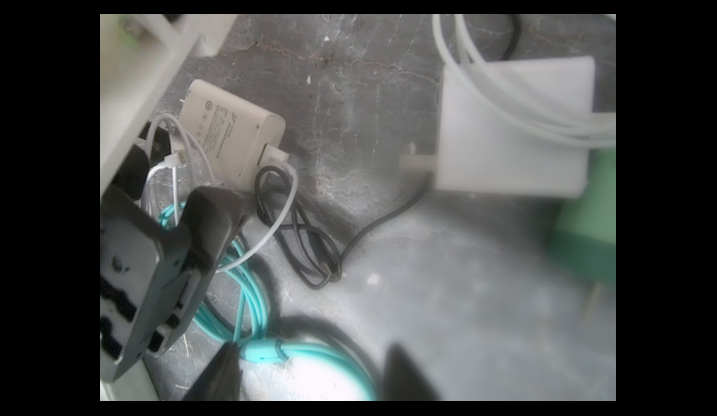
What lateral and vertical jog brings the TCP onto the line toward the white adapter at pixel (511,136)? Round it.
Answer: right: 8 centimetres / up: 5 centimetres
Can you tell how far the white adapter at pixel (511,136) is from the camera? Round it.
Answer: 11 centimetres
